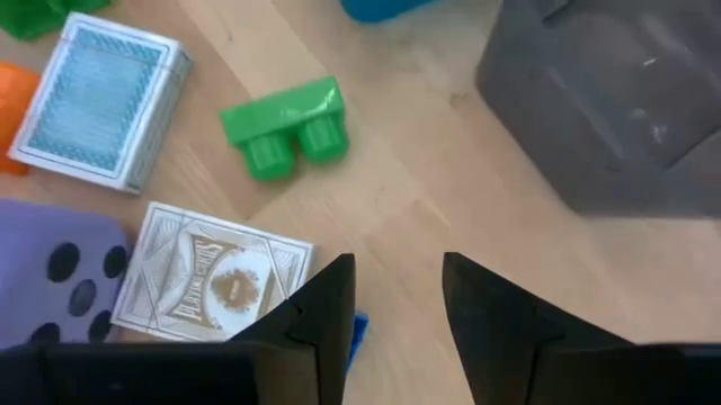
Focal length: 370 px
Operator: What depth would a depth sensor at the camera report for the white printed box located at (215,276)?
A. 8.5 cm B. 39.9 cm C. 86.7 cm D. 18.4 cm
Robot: D. 18.4 cm
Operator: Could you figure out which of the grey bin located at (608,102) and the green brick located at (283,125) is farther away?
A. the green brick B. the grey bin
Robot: A. the green brick
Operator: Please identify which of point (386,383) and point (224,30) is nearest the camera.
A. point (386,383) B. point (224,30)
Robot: A. point (386,383)
